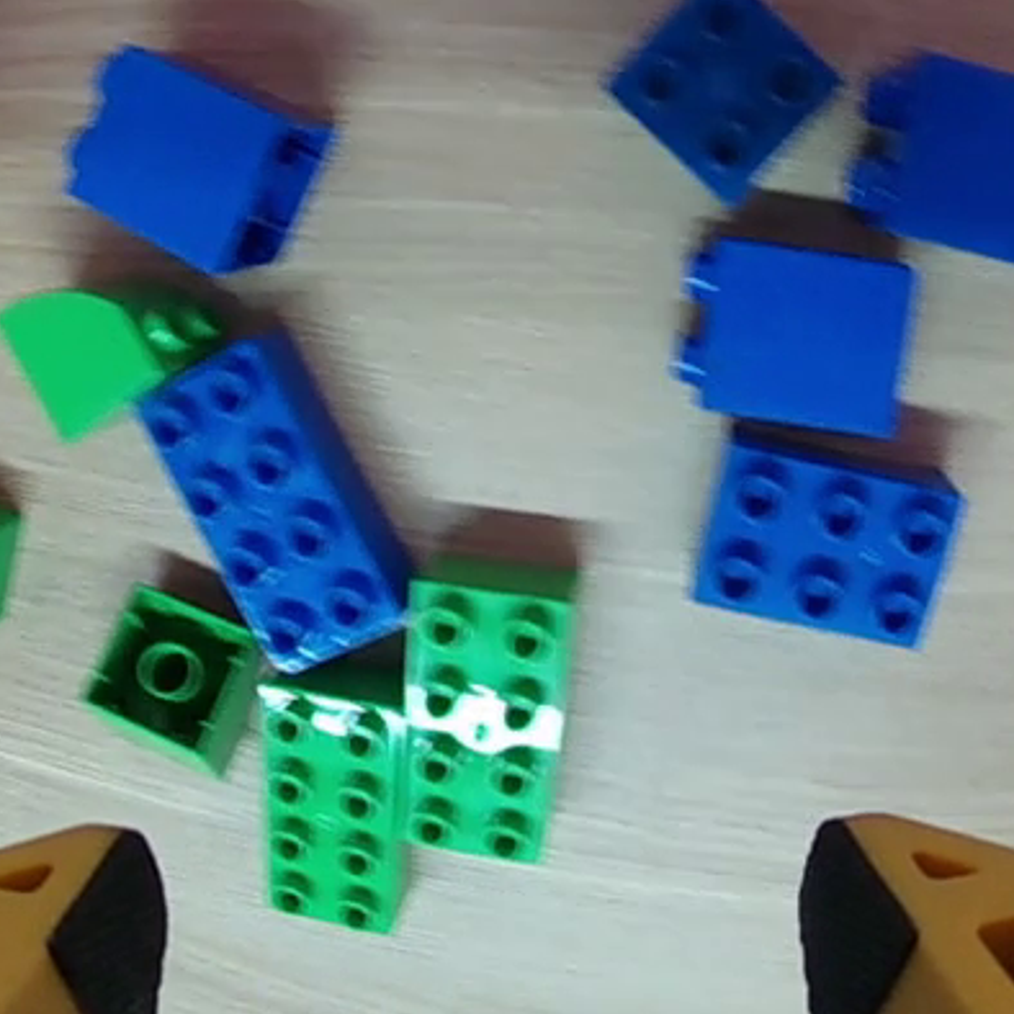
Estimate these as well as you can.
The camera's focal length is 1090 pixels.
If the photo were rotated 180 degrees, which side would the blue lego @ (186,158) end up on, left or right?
Right
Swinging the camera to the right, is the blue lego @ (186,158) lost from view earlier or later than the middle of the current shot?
Earlier
